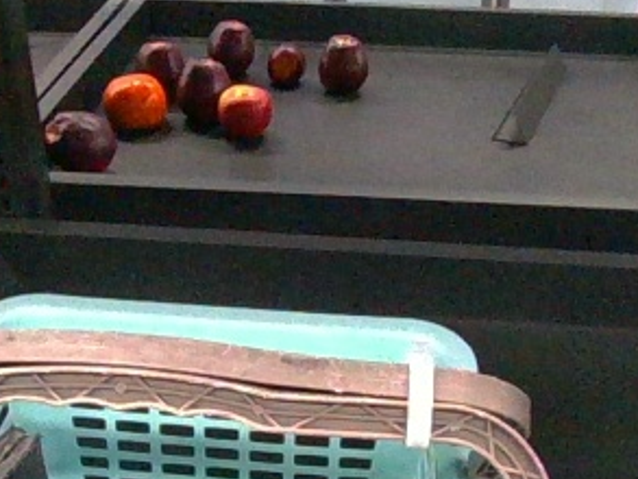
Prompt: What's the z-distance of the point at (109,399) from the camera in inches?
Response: 11.3 inches

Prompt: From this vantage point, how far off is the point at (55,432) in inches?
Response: 21.1 inches

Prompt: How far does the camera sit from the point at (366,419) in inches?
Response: 11.0 inches

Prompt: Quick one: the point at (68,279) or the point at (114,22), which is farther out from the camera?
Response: The point at (114,22)

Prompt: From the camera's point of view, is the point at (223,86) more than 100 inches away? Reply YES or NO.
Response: NO

